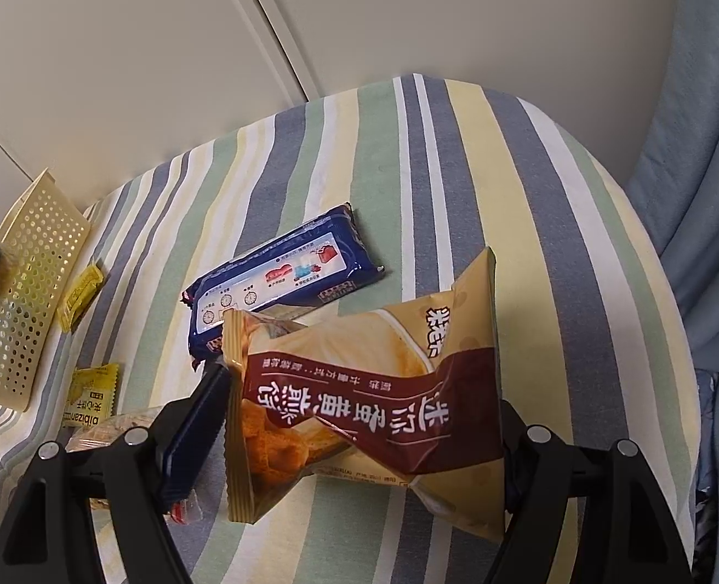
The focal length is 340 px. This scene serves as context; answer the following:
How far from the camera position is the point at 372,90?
256mm

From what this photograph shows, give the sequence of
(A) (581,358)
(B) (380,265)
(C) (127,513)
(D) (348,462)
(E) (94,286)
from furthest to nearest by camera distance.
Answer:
(E) (94,286) → (B) (380,265) → (A) (581,358) → (D) (348,462) → (C) (127,513)

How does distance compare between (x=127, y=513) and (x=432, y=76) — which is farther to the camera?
(x=432, y=76)

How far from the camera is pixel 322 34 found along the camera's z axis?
8.68 inches

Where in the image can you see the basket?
(10, 299)

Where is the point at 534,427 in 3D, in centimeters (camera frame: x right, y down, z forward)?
(4.7, 3.6, 7.6)

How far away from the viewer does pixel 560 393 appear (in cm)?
12.0

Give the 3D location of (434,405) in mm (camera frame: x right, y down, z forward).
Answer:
(18, 27, 78)

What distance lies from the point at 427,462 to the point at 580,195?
0.17 metres

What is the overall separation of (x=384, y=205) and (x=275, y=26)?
18.7cm

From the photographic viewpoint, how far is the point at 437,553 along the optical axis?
9.9cm

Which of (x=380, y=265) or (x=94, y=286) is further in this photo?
(x=94, y=286)

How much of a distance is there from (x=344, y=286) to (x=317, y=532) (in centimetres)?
11.6

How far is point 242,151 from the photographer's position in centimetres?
28.0

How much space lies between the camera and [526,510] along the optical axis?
1.96 inches

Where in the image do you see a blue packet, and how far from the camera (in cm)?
(283, 273), 16.7 cm

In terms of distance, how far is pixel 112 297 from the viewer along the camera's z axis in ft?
0.79

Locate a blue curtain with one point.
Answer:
(711, 135)

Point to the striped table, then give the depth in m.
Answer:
(448,179), 0.194 m

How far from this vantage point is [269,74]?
0.25 meters

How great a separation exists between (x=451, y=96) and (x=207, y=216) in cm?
22.1
